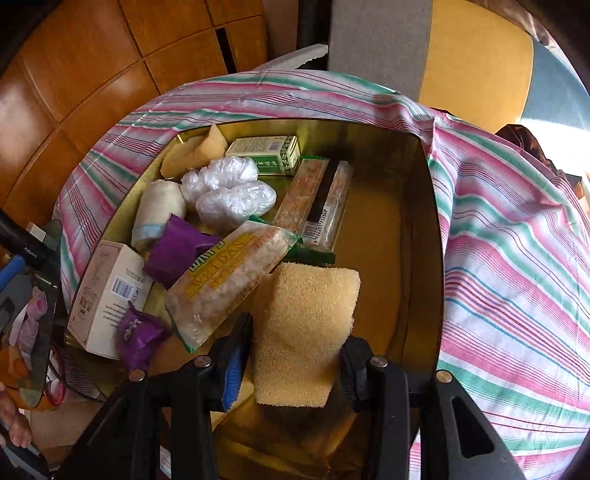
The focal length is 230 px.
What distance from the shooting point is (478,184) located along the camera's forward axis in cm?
19.0

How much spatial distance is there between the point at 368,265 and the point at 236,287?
102 mm

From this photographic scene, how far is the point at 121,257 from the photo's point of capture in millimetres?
148

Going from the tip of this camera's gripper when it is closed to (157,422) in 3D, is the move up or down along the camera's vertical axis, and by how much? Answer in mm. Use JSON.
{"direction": "down", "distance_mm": 19}

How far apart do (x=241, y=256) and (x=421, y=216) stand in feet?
0.441

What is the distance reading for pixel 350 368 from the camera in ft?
0.244

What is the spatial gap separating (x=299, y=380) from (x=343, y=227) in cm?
13.5

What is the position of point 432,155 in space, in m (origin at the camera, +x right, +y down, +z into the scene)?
(0.151, -0.109, 0.188)

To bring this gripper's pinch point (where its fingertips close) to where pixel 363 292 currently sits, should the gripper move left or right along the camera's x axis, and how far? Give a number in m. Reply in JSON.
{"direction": "right", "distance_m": 0.054}

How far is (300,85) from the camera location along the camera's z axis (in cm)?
32.3

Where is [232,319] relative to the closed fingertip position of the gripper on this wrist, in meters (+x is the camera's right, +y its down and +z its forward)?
(-0.036, 0.001, 0.004)

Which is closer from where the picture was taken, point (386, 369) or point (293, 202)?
point (386, 369)

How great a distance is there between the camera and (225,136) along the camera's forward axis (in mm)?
225

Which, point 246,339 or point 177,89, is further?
point 177,89

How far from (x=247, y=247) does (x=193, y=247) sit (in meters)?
0.051

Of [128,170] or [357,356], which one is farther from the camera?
[128,170]

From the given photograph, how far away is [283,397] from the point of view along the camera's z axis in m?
0.090

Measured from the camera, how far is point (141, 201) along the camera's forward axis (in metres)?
0.192

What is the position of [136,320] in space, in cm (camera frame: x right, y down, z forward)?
(-11.6, 4.7, 13.9)

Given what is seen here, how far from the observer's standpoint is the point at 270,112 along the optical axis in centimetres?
29.7

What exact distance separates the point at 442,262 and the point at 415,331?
0.049 meters

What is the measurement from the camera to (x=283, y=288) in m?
0.088

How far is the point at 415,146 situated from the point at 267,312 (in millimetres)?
187

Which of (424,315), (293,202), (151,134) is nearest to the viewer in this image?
(424,315)

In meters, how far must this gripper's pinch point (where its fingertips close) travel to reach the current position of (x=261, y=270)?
0.036

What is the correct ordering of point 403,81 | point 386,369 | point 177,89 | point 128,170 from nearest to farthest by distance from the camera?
point 386,369 → point 128,170 → point 177,89 → point 403,81

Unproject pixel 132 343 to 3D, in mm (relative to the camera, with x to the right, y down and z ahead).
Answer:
(-113, 61, 125)
